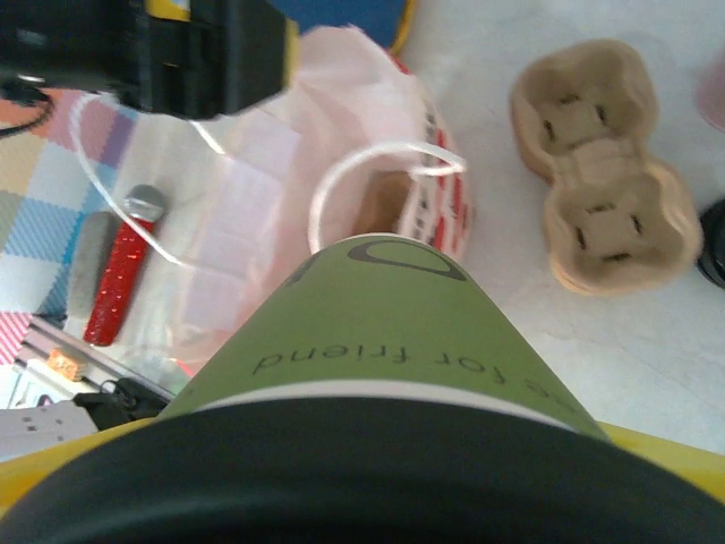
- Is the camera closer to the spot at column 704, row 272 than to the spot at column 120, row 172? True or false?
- true
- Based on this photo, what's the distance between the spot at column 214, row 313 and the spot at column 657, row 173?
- 35.7 centimetres
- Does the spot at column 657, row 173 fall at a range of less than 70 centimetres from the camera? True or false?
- true
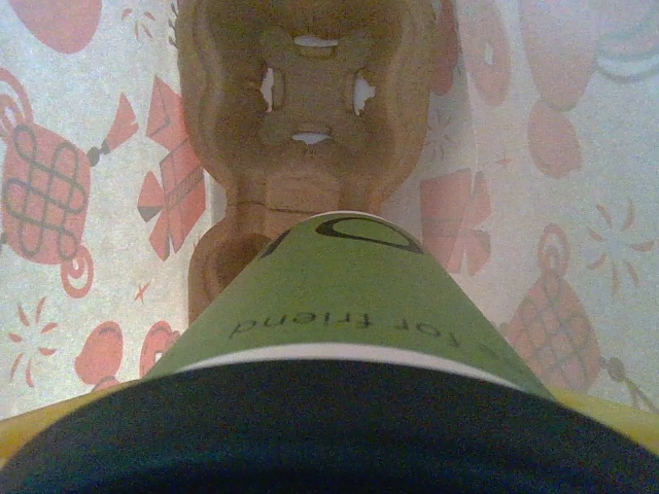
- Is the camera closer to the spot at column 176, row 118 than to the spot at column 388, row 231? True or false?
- false
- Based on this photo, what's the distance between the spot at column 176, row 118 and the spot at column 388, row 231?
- 11.0 centimetres
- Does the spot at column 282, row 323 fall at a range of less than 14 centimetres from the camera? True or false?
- true
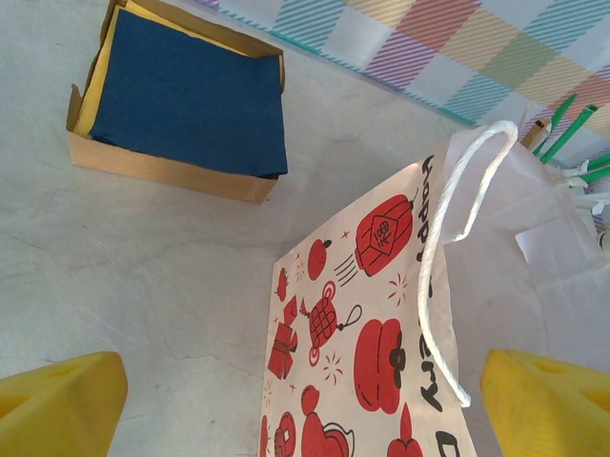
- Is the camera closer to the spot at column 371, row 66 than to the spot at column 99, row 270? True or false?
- false
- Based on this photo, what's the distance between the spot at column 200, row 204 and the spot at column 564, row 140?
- 50.2 centimetres
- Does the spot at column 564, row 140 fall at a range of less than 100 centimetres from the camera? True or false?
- true
